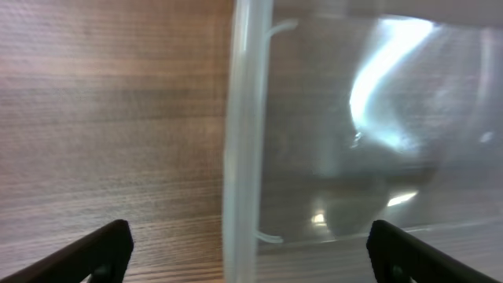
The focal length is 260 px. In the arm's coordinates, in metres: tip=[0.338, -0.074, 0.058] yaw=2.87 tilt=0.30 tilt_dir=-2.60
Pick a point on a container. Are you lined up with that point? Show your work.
Container: at (364, 134)
Where the gripper would land: (227, 169)
Offset right in the picture ≈ 0.096 m
Offset up in the picture ≈ 0.020 m
Picture right, in the arm's axes = (cos(yaw), sin(yaw)) = (cos(2.87), sin(2.87)) = (-0.963, 0.268)
Picture up, in the arm's axes = (-sin(yaw), cos(yaw)) = (-0.268, -0.963)
Move = offset right × picture right + offset up × picture up = 0.096 × (-0.963, 0.268) + 0.020 × (-0.268, -0.963) = (-0.098, 0.006) m
Goal = tip + move = (0.338, -0.074) + (-0.098, 0.006) = (0.240, -0.068) m
Length of the move = √((-0.098)² + 0.006²) = 0.098 m
Lined up (within 0.02 m)? 0.098 ≥ 0.02, so no
